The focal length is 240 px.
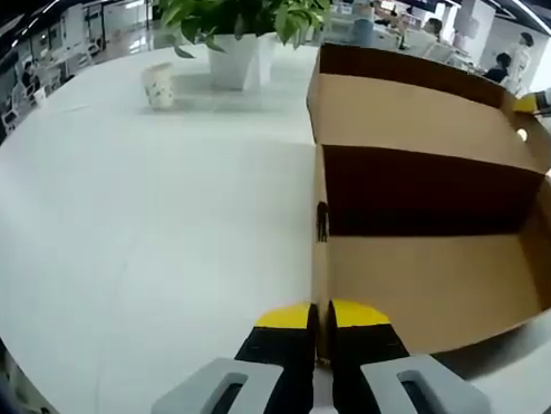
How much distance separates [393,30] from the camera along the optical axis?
2.278m

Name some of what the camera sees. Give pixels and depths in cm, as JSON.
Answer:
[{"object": "paper cup", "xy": [157, 85], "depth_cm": 37.1}, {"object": "shoe box", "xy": [441, 265], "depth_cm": 18.2}, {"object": "white table", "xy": [128, 220], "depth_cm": 23.8}, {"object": "potted plant", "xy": [242, 2], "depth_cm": 29.1}]

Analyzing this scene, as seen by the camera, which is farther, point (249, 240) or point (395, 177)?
point (249, 240)

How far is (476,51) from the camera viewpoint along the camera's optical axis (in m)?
3.052

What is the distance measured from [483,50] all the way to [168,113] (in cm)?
652.0

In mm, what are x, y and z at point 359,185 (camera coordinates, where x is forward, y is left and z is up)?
(193, -72, 18)

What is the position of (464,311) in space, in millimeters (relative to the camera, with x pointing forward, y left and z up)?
(147, -165, -100)

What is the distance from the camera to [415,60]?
0.717 ft

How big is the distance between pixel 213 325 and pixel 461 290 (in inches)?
8.82

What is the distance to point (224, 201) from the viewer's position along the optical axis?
25.8 centimetres

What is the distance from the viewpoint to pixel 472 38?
1.895m

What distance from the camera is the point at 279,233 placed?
0.232 m

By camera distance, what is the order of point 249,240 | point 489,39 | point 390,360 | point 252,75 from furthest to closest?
point 489,39
point 252,75
point 249,240
point 390,360

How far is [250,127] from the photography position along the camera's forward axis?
357mm

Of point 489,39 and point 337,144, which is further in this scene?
point 489,39

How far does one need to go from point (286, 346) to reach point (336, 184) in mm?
144

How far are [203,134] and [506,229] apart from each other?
1.484ft

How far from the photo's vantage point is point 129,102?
0.453m
